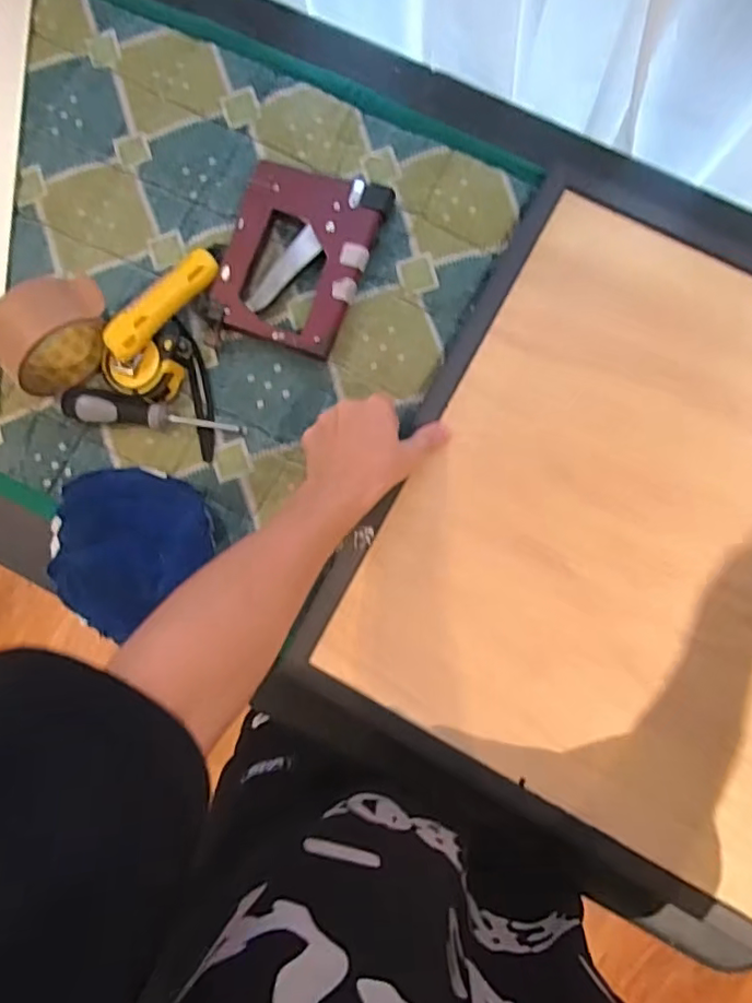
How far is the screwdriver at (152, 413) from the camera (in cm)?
55.8
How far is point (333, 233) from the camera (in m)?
0.550
